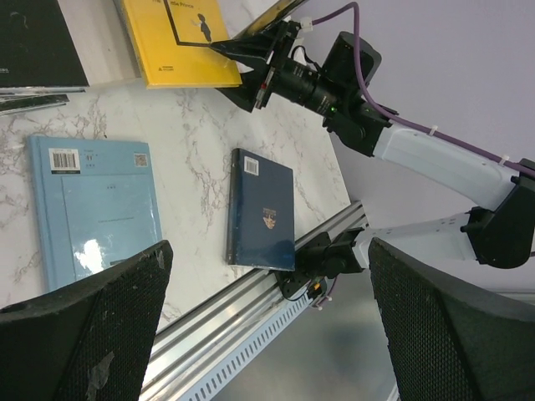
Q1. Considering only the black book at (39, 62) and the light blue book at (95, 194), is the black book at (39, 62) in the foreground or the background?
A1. the foreground

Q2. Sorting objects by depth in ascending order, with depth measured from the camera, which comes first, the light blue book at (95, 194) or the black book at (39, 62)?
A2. the black book

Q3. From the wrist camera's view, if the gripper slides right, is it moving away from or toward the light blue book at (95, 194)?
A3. away from

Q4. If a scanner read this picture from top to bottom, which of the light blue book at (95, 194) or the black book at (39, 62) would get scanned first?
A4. the black book

